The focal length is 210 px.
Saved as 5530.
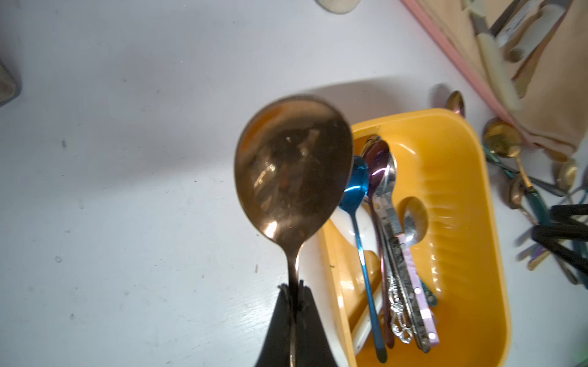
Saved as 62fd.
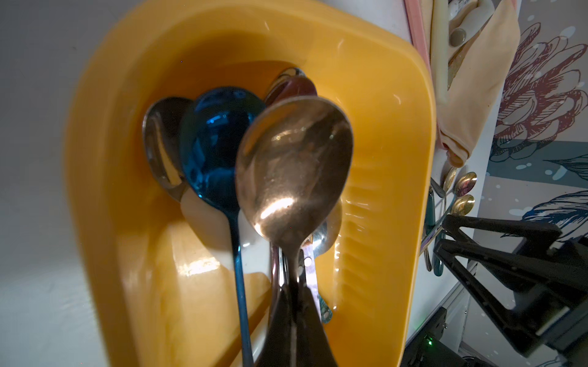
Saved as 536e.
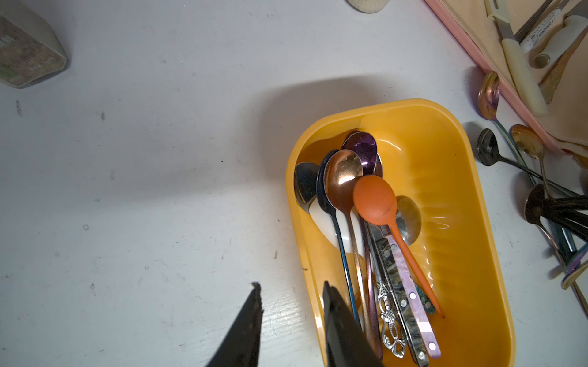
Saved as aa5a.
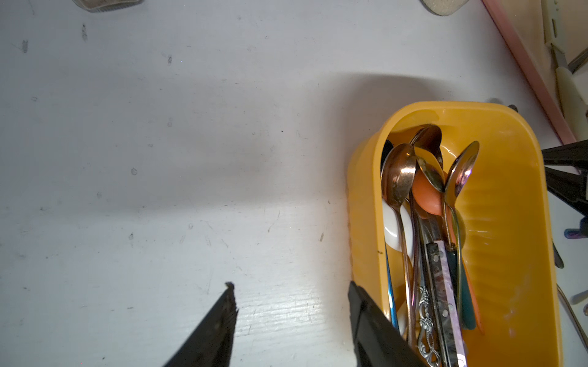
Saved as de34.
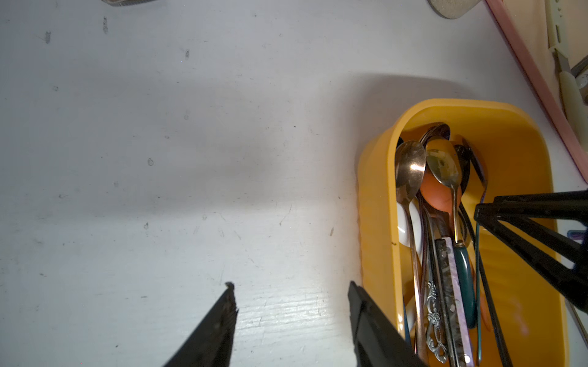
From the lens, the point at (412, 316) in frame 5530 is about 21.3 centimetres away.
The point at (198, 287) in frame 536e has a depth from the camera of 19.2 centimetres.
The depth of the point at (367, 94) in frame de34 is 21.6 centimetres.
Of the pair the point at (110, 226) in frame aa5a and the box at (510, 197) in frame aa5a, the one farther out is the box at (510, 197) in frame aa5a.
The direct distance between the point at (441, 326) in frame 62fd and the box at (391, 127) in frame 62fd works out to 50.5 centimetres.
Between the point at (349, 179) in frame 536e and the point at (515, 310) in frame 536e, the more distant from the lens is the point at (515, 310) in frame 536e.
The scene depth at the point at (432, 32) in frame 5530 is 24.8 centimetres.
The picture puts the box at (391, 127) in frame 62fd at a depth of 13.8 centimetres.
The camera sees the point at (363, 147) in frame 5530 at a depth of 20.3 centimetres.
